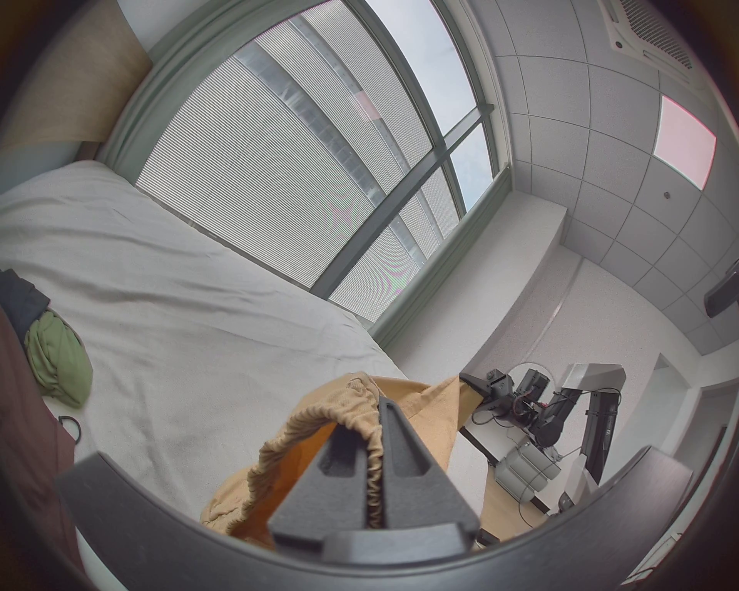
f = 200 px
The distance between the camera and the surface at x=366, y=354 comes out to 1.11 m.
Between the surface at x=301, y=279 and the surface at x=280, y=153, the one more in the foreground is the surface at x=280, y=153.
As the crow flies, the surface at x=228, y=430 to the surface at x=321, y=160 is 1.35 m.
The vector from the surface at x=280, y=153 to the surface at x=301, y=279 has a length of 0.87 m.
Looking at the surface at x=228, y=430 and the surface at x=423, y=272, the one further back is the surface at x=423, y=272.
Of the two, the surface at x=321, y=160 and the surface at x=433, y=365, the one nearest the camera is the surface at x=321, y=160.
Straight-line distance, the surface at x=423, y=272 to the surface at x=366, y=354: 1.15 m.
